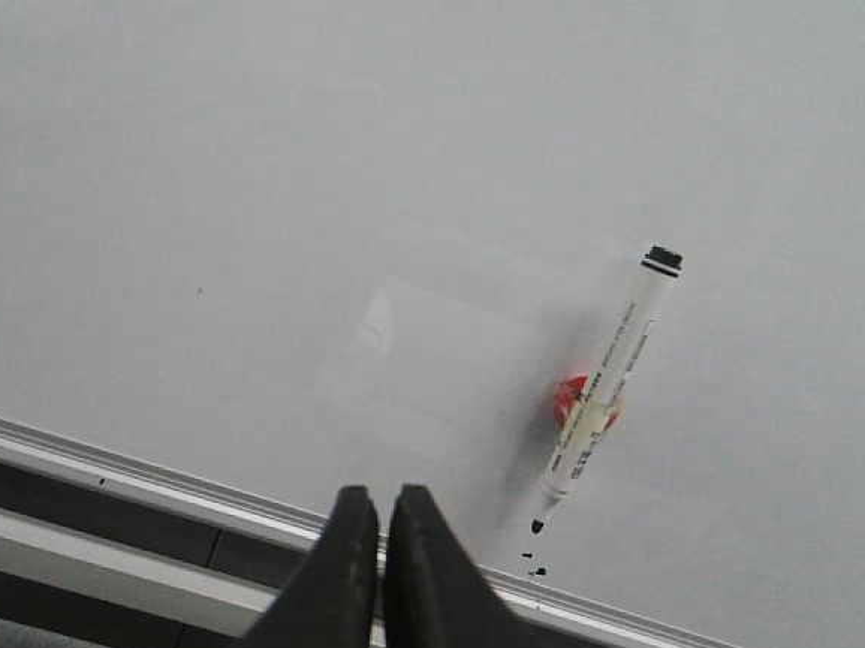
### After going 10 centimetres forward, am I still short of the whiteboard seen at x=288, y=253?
Yes

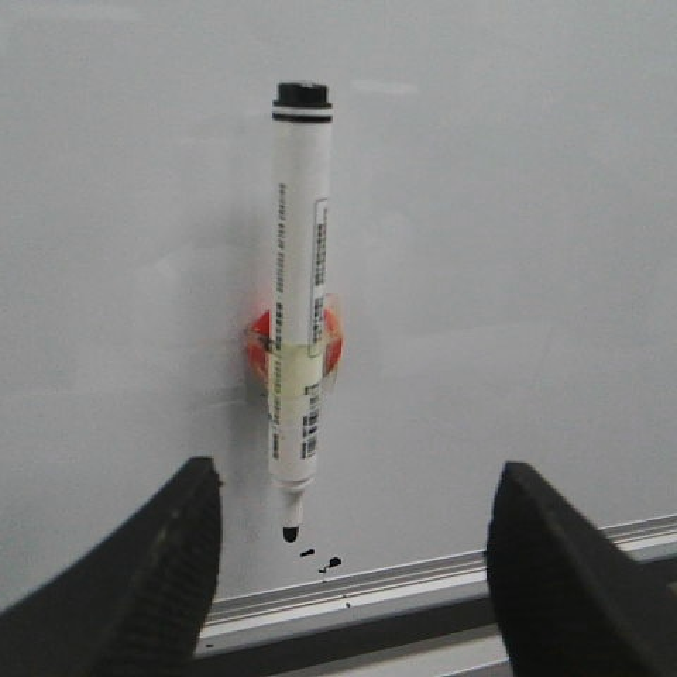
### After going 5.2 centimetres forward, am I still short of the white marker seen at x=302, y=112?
Yes

